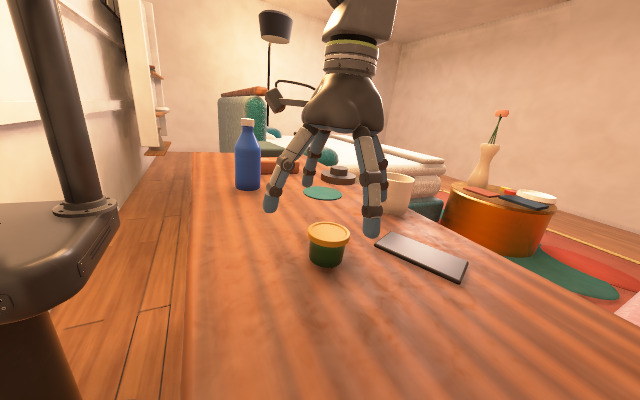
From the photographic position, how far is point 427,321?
0.271 m

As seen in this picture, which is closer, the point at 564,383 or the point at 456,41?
the point at 564,383

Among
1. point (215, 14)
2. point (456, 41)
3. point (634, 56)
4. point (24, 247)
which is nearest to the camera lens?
point (24, 247)

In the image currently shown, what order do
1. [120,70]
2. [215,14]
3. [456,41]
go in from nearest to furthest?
[120,70] < [215,14] < [456,41]

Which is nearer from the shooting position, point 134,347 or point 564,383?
point 564,383

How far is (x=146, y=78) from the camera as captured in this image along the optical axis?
2234mm

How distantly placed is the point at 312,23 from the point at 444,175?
4.516 m

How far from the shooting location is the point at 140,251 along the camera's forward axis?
168.6 cm

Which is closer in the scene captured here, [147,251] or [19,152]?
[19,152]

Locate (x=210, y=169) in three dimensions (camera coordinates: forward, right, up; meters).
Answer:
(0.776, -0.363, 0.101)

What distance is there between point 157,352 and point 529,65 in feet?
19.516

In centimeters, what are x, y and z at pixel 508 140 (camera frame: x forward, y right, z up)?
(430.3, 346.0, 109.2)

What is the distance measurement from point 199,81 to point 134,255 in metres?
4.203

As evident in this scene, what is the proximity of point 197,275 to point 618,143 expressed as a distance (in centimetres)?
516.8

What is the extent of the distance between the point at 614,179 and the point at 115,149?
6.111 metres

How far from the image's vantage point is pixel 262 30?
3.481 meters

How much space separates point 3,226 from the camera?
0.371 m

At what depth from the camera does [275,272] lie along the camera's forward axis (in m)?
0.324

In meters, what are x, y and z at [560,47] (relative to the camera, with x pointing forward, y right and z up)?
(3.614, 3.708, 2.351)

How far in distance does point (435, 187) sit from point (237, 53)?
4638mm

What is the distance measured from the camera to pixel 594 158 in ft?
11.093

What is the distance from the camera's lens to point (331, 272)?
33.7cm

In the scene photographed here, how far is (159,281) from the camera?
1.433 meters
